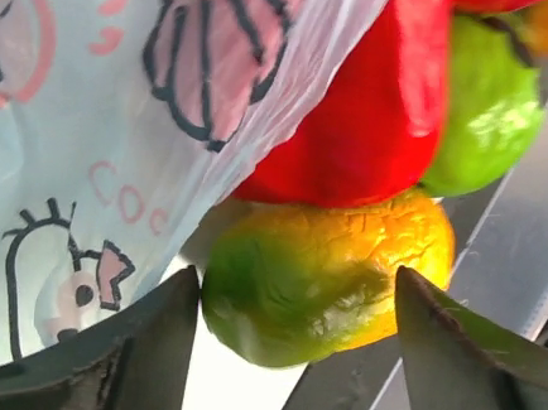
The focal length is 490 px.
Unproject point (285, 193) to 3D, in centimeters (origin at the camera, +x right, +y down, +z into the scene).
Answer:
(0.3, -0.3, 13.7)

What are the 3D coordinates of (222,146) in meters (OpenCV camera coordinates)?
(-0.010, -0.012, 0.100)

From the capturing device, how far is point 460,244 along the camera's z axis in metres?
0.40

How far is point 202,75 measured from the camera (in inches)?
3.76

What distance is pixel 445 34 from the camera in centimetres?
12.0

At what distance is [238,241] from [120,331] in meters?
0.05

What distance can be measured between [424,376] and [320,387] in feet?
0.80

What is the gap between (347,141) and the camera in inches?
4.76

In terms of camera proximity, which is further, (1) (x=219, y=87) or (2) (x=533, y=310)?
(2) (x=533, y=310)

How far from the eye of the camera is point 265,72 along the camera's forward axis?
0.09 m

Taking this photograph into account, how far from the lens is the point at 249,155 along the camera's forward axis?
0.330 feet

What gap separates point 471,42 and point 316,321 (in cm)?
10.9

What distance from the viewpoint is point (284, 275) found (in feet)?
0.44

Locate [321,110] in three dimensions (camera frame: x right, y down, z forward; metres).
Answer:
(0.012, -0.023, 0.118)

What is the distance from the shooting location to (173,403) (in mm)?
120

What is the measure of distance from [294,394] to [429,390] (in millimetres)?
232

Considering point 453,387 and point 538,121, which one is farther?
point 538,121

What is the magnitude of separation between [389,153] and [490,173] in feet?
0.27

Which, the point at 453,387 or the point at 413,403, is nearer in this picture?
the point at 453,387

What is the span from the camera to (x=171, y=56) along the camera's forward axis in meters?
0.10

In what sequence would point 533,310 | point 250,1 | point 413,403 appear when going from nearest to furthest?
point 250,1
point 413,403
point 533,310

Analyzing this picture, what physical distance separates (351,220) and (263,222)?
1.05 inches

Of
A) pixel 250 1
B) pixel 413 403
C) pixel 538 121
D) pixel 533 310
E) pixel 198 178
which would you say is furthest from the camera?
pixel 533 310
